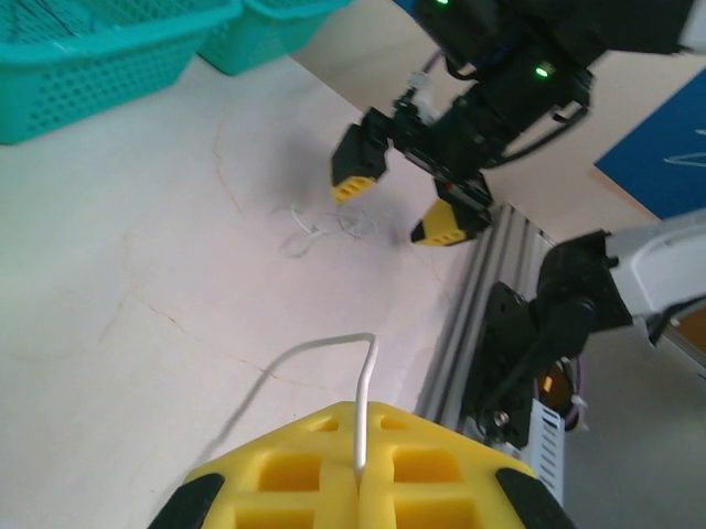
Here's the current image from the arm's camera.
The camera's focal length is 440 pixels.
Q: Given the spot at pixel <82, 177> and the spot at pixel <33, 30>, return the one farther from the camera. Reply in plain English.
A: The spot at pixel <33, 30> is the farther one.
Q: Compute the norm of the vector from the spot at pixel <382, 342> to the spot at pixel <127, 336>. Use millimetres. Reply in plain English.
A: Close to 203 millimeters.
Q: Out of the spot at pixel <127, 336> and the spot at pixel <382, 342>, which is closer in? Reply in plain English.
A: the spot at pixel <127, 336>
Q: whats closer to the camera the spot at pixel <632, 24> or the spot at pixel <609, 409>
Reply in plain English.
A: I'd say the spot at pixel <632, 24>.
Q: Say the depth of the spot at pixel <686, 78>. Use millimetres. Reply in plain English.
A: 523 millimeters.
Q: Between the spot at pixel <33, 30> and the spot at pixel <609, 409>, how far is it? Use millimetres. Reply in plain English.
A: Looks like 707 millimeters.
Q: dist the spot at pixel <632, 24> to the spot at pixel <686, 78>? Use millimetres. Reply in plain English.
A: Close to 378 millimeters.
